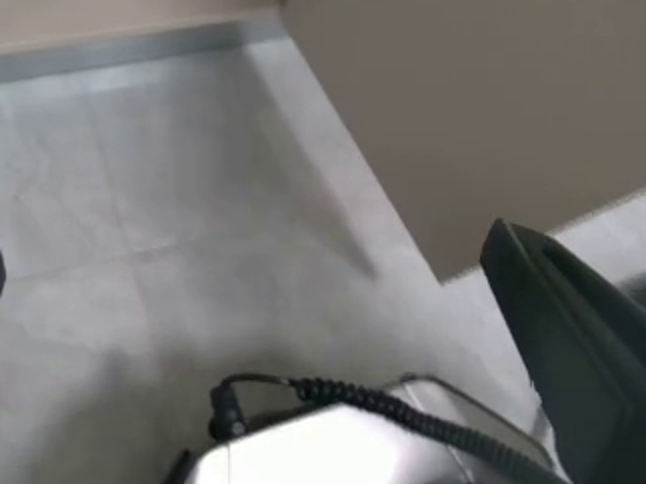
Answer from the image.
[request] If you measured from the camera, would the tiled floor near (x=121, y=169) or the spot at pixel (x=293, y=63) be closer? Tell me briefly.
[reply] The tiled floor near (x=121, y=169) is nearer the lens.
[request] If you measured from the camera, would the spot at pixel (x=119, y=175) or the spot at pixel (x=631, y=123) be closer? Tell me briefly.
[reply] The spot at pixel (x=631, y=123) is nearer the lens.
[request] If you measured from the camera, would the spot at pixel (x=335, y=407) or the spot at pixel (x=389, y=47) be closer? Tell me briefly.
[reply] The spot at pixel (x=335, y=407) is nearer the lens.
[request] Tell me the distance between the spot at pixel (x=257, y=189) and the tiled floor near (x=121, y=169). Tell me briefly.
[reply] Looks like 18.6 cm.
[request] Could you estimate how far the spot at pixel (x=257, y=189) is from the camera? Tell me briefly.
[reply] 89.3 cm or so.
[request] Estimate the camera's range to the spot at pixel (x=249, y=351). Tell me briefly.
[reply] Somewhere near 82.5 cm.
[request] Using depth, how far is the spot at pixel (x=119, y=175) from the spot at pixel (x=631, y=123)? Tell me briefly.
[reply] Looks like 55.6 cm.
